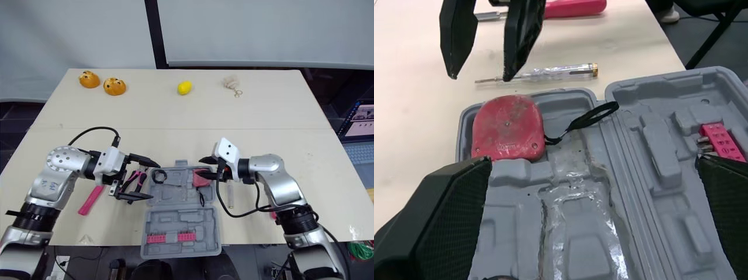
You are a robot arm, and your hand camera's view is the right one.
Which is the more faraway one, the tool case at <583, 252> or the tape measure at <507, 129>?

Looks like the tape measure.

Which is the more faraway one, point <691, 262> or point <534, 142>?

Looks like point <534, 142>.

Which is the more faraway one, point <638, 262> or point <510, 209>?

Looks like point <510, 209>.

Using depth, how far is the tape measure at <507, 129> from the tool case at <583, 252>?

It comes to 116 millimeters.

distance point <691, 262> and point <561, 231>

Estimated: 85 millimeters.

What's the z-distance of point <506, 278> from the camera?

Around 189 millimeters.

What's the depth of point <561, 231> in this frame?

It's 211 millimeters away.

